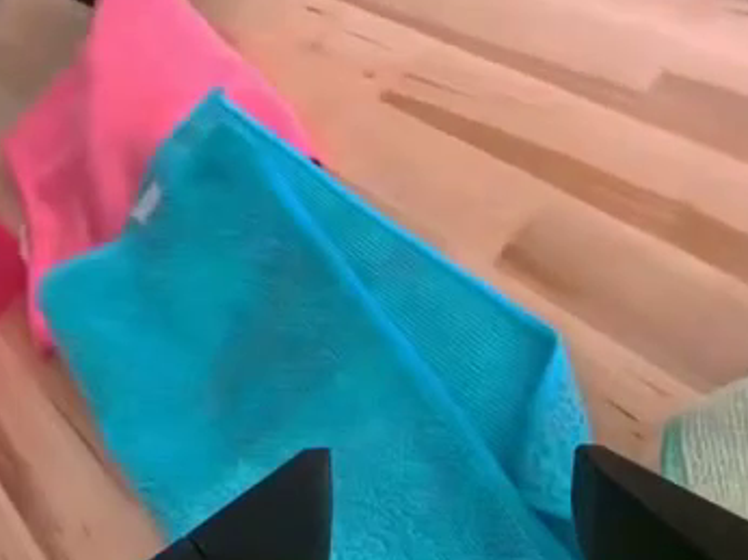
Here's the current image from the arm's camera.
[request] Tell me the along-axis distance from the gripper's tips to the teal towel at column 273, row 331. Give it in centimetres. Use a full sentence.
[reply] In the pointing direction, the distance still to close between the jaws and the teal towel at column 273, row 331 is 20.4 centimetres.
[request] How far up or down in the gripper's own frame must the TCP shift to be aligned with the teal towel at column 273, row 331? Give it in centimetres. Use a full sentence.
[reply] For the arm to point straight at the teal towel at column 273, row 331, its up/down shift in the end effector's frame is 4.4 centimetres down.
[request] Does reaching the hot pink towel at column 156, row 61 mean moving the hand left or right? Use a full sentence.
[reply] Relative to my fingers, the hot pink towel at column 156, row 61 is on my left.
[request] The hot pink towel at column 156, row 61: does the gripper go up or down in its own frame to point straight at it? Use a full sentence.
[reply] To aim directly at the hot pink towel at column 156, row 61, the end effector must shift, in its own frame, up.
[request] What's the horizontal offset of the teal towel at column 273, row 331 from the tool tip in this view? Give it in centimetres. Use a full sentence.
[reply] The side offset from the fingertips to the teal towel at column 273, row 331 works out to 6.4 centimetres left.
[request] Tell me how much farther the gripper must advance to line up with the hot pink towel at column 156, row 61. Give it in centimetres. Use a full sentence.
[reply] For the fingertips to be even with the hot pink towel at column 156, row 61, the arm must advance 31.7 centimetres.
